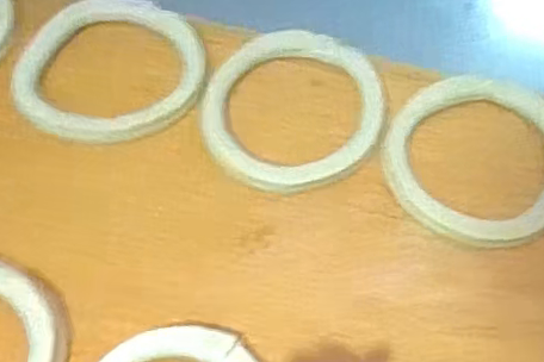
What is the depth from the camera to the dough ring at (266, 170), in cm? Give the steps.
Opposite edges: (200, 113), (384, 113)
Physical span parallel to the image plane ≈ 14.7 cm
Apparent span = 384 - 200 = 184 px
Focal length ≈ 680 px
Depth = focal length * physical span / apparent span = 680 * 14.7 / 184 = 54.3 cm
